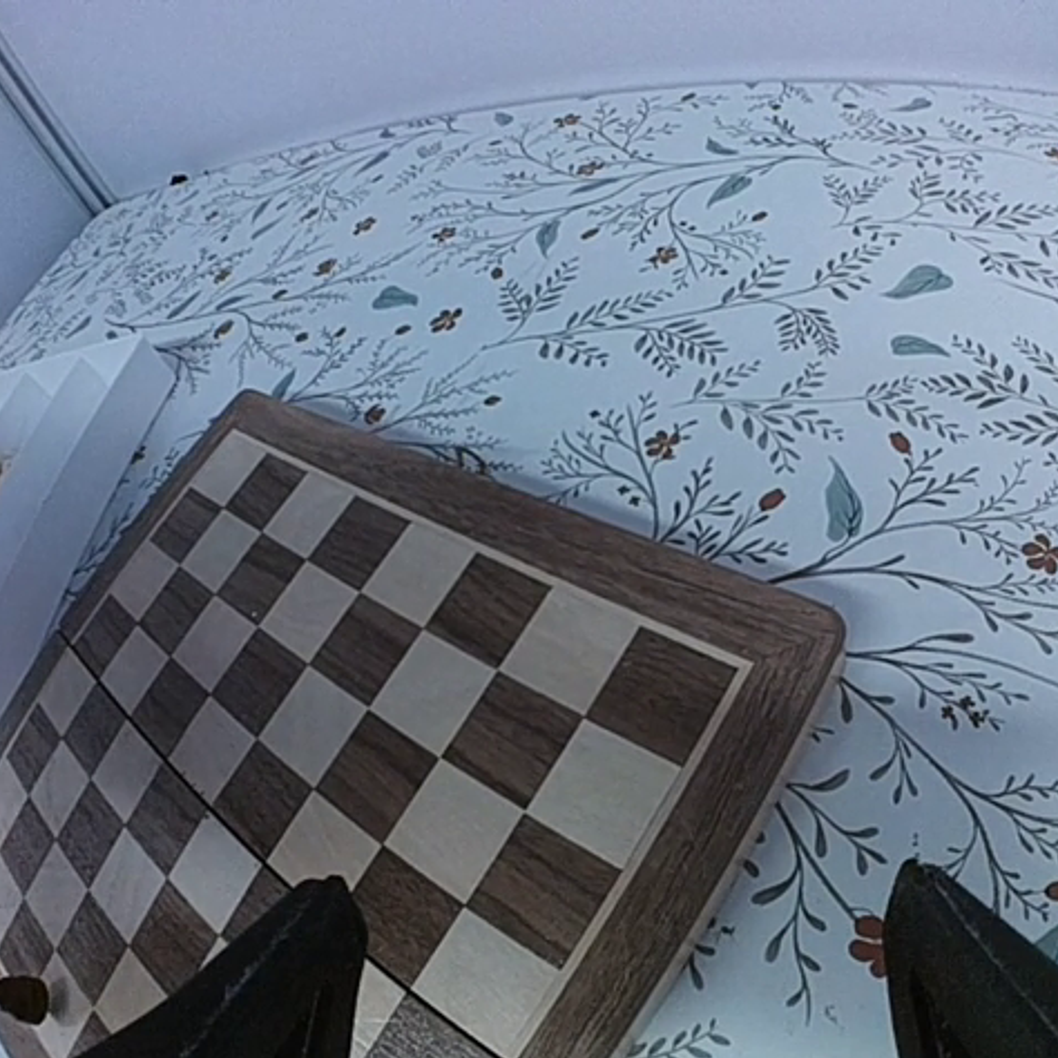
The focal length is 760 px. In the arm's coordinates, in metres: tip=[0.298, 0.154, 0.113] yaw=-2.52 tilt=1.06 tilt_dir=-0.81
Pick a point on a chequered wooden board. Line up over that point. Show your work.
Chequered wooden board: at (309, 681)
Spot straight below the gripper: (717, 952)
Offset right in the image ≈ -0.120 m
Offset up in the image ≈ 0.081 m
Image right, in the arm's axes = (cos(yaw), sin(yaw)) = (cos(-2.52), sin(-2.52)) = (-0.813, -0.582)
Image up, in the arm's axes = (-sin(yaw), cos(yaw)) = (0.582, -0.813)
Move = offset right × image right + offset up × image up = -0.120 × (-0.813, -0.582) + 0.081 × (0.582, -0.813) = (0.145, 0.004) m
New position = tip + move = (0.298, 0.154) + (0.145, 0.004) = (0.443, 0.158) m
Distance to move = √(0.145² + 0.004²) = 0.145 m
Already lined up (within 0.02 m)? 0.145 ≥ 0.02, so no
